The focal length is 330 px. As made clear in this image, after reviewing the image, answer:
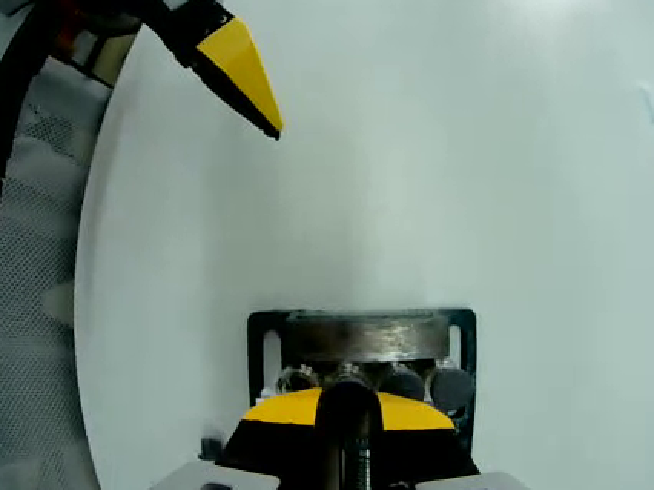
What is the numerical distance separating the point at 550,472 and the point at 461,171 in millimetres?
243

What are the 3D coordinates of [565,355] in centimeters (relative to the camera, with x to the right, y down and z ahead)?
(16.8, 8.0, 17.7)

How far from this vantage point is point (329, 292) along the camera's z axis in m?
0.20

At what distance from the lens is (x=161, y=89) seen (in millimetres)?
231

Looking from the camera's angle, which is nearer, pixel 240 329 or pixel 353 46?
pixel 240 329

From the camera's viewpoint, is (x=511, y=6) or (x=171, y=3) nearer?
(x=171, y=3)

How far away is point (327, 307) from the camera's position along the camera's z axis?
0.19 meters

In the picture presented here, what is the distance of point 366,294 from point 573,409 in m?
0.19

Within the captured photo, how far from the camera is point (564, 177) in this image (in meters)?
0.20

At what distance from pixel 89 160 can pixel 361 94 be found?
0.25 meters

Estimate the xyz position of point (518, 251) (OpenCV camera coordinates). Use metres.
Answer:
(0.128, 0.005, 0.192)

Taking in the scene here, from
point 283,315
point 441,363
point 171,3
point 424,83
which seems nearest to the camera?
point 171,3

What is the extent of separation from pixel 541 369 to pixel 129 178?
1.087ft

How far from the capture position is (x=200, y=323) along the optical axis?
196 millimetres

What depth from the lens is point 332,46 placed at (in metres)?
0.23

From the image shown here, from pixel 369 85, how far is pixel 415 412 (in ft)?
0.70

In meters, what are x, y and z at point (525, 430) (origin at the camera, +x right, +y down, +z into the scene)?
(0.137, 0.131, 0.170)

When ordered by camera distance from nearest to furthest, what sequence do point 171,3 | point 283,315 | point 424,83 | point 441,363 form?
1. point 171,3
2. point 441,363
3. point 283,315
4. point 424,83

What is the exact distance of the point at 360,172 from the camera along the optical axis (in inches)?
8.17

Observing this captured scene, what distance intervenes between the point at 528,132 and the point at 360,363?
20.9 centimetres

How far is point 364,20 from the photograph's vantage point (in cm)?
23.3

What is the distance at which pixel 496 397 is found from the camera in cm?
17.7

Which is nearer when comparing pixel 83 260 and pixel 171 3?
pixel 171 3
